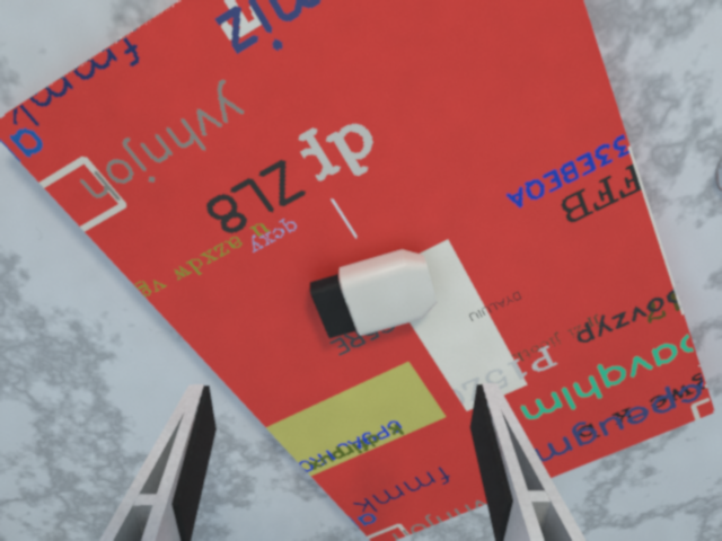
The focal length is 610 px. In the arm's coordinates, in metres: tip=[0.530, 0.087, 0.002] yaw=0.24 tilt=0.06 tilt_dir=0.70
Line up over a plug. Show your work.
Plug: at (375, 294)
Where the gripper would land: (332, 247)
Gap right in the picture ≈ 0.012 m
Gap up in the picture ≈ -0.010 m
Picture right, in the arm's axes = (cos(yaw), sin(yaw)) = (cos(0.24), sin(0.24)) = (0.971, 0.238)
Picture up, in the arm's axes = (-sin(yaw), cos(yaw)) = (-0.238, 0.971)
Move = gap right * picture right + gap up * picture up = 0.012 * (0.971, 0.238) + (-0.010) * (-0.238, 0.971) = (0.014, -0.007) m
Target = tip + move = (0.530, 0.087) + (0.014, -0.007) = (0.544, 0.080) m
Length of the move = sqrt(0.014^2 + (-0.007)^2) = 0.016 m
Already lined up (within 0.02 m)? 0.016 < 0.02, so yes
